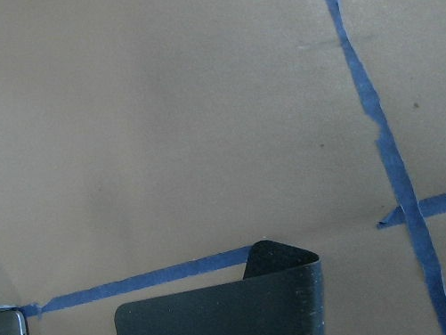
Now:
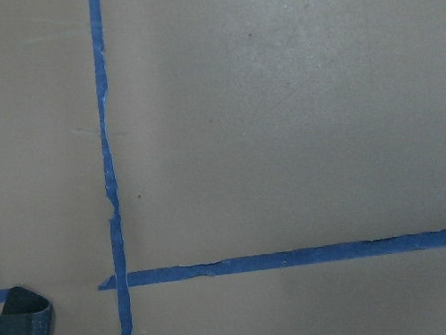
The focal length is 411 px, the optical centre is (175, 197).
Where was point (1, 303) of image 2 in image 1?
[240, 265]
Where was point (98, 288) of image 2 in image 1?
[378, 225]
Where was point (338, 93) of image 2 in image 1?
out of view
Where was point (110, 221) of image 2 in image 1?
[378, 142]
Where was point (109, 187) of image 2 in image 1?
[367, 102]
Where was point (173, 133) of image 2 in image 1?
out of view
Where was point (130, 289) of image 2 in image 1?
[427, 219]
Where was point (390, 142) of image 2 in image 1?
out of view
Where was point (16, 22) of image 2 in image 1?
out of view
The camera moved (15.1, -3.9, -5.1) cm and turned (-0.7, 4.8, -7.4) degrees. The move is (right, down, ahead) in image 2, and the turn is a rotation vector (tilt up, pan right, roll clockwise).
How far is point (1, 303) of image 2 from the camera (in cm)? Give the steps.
Same point in image 1: (240, 265)
Lens distortion: small
Corrected for the turn = (240, 265) rotated by (0.7, -4.8, 7.4) degrees = (196, 265)
Shift in x = 196 − 1 = 195 px
Pixels from centre = 196 − 175 = 21 px
Depth = (focal length × move right − pixels from centre × move ahead) ÷ shift = (411 × 15.1 − 21 × (-5.1)) ÷ 195 = (6206.1 − (-107.1)) ÷ 195 = 6313.2 ÷ 195 = 32.4 cm
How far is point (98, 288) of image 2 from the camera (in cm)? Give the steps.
Same point in image 1: (378, 225)
Lens distortion: small
Corrected for the turn = (378, 225) rotated by (0.7, -4.8, 7.4) degrees = (332, 242)
Shift in x = 332 − 98 = 234 px
Pixels from centre = 332 − 175 = 157 px
Depth = (focal length × move right − pixels from centre × move ahead) ÷ shift = (411 × 15.1 − 157 × (-5.1)) ÷ 234 = (6206.1 − (-800.7)) ÷ 234 = 7006.8 ÷ 234 = 29.9 cm
